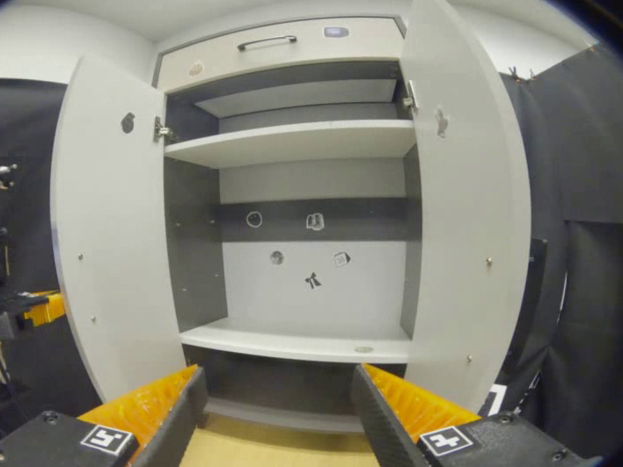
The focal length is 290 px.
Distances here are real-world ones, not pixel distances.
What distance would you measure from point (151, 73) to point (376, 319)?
0.619 meters

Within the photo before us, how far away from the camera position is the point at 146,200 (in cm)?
31.3

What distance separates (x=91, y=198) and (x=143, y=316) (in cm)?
17.7

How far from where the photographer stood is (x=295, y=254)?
1.592 feet

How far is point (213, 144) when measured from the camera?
333mm

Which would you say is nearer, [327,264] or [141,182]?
[141,182]

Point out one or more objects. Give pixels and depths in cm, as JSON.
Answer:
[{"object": "shoe cabinet", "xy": [294, 204], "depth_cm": 47.8}]

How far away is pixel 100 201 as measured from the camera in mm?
239

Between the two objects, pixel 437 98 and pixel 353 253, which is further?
pixel 353 253

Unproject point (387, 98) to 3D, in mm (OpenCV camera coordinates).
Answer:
(129, -251, 398)

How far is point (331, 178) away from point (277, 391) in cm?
41.8

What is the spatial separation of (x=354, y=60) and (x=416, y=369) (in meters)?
0.406

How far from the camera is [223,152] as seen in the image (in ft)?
1.243

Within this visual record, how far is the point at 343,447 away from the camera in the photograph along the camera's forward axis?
0.351 metres

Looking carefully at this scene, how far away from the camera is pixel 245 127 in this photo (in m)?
0.472

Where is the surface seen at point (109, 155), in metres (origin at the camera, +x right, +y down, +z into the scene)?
(-0.224, -0.110, 0.248)

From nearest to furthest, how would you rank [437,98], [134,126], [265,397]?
[437,98] < [134,126] < [265,397]

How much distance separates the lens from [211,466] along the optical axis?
0.289 metres
